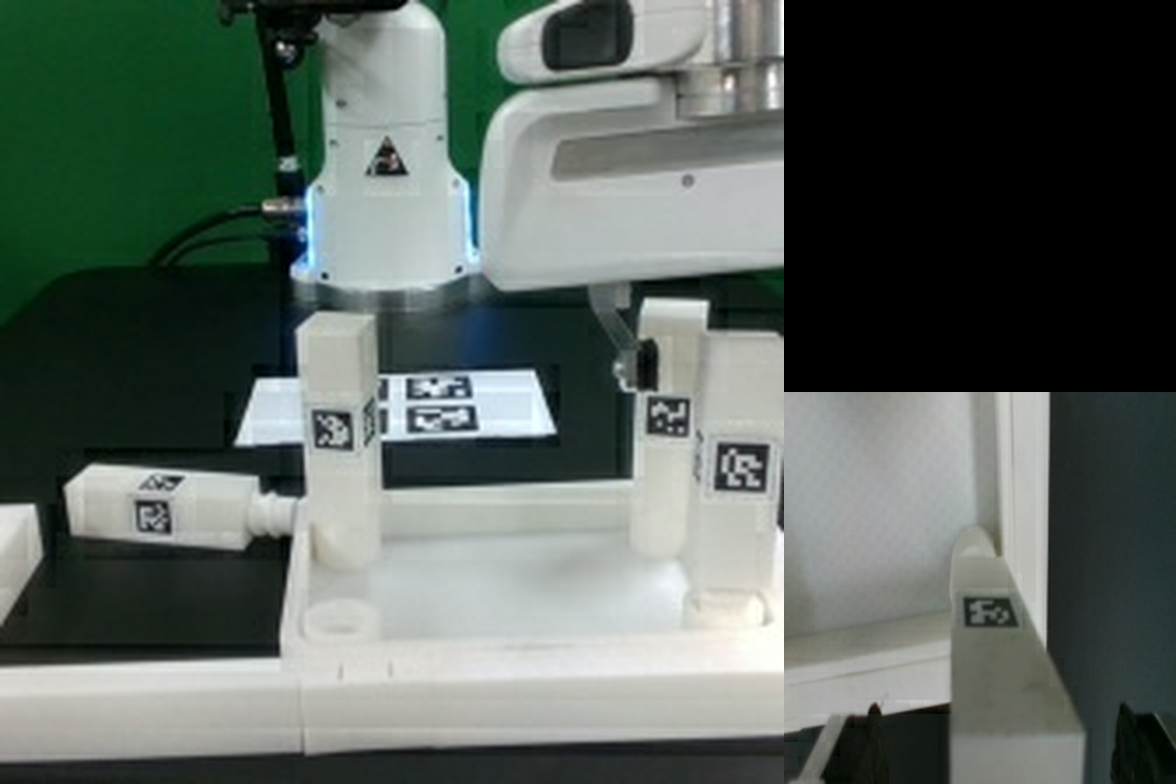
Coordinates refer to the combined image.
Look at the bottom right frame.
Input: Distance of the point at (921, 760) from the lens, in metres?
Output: 0.241 m.
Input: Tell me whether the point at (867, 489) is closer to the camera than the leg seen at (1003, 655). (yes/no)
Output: No.
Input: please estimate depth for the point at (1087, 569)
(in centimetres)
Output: 21.2 cm.
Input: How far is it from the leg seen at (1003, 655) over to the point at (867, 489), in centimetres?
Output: 13.6 cm.
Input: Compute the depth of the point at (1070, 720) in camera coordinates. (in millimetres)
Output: 68 mm.
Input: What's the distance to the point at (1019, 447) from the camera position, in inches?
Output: 6.3 in.
